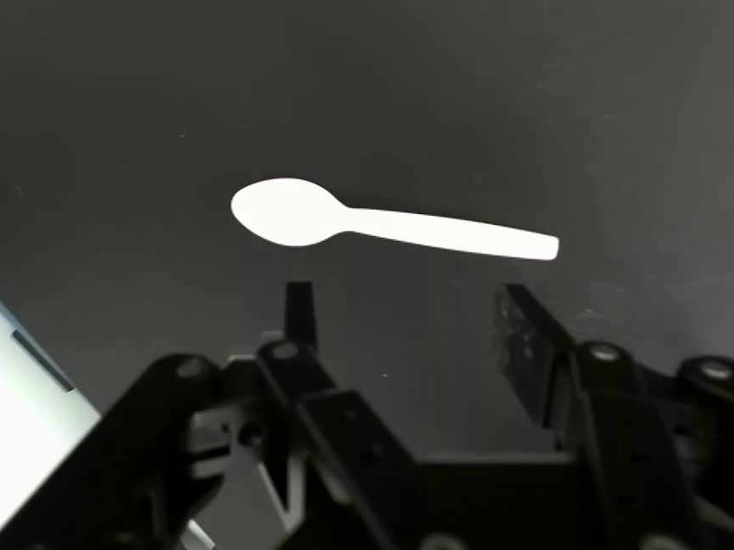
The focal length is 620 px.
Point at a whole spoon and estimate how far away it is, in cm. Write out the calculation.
Position in the image: (452, 232)
Edge pixels: (230, 207), (531, 231)
Size in the image = sqrt((531 - 230)^2 + (231 - 207)^2) = 302 px
Physical size ≈ 14.3 cm
Distance from the camera = focal length * physical size / size in the image = 620 * 14.3 / 302 = 29.4 cm
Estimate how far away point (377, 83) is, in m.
0.265
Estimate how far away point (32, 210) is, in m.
0.364
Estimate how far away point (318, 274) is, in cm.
31.4
